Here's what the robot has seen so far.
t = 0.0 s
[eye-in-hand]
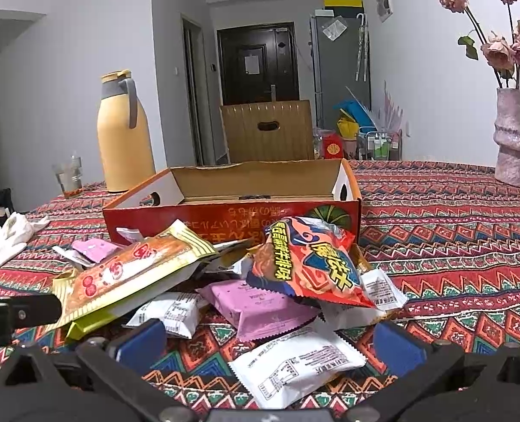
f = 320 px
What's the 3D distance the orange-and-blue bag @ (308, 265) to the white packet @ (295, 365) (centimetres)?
7.6 cm.
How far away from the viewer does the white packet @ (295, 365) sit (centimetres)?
18.9 cm.
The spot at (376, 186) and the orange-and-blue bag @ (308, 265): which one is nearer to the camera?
The orange-and-blue bag @ (308, 265).
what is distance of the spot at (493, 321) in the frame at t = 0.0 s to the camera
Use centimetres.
21.9 cm.
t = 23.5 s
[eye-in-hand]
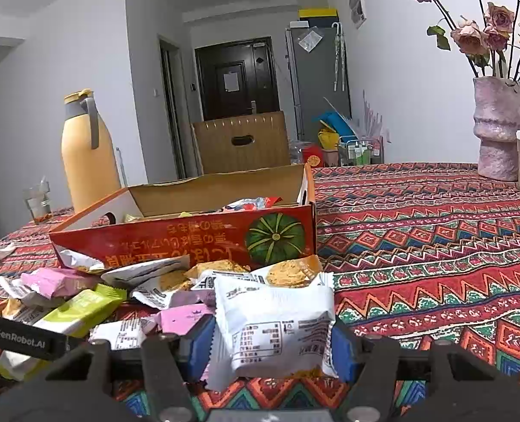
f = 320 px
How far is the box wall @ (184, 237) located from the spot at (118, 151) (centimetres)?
289.7 cm.
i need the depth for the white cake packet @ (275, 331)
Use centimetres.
12.3 cm.
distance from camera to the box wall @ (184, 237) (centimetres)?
31.7 cm.
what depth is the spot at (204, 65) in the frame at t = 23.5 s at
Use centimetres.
465.5 cm.
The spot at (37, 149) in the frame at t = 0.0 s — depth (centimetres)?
303.6 cm.
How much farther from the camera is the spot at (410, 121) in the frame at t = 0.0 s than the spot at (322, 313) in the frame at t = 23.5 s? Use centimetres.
169.3 cm.
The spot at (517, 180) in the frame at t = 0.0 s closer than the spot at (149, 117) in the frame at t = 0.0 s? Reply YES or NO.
YES.
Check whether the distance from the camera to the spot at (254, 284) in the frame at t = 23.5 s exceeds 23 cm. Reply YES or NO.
NO.
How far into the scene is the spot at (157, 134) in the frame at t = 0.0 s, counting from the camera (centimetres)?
288.7 cm.
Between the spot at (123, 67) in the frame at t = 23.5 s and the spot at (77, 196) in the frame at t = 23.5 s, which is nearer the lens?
The spot at (77, 196) in the frame at t = 23.5 s.
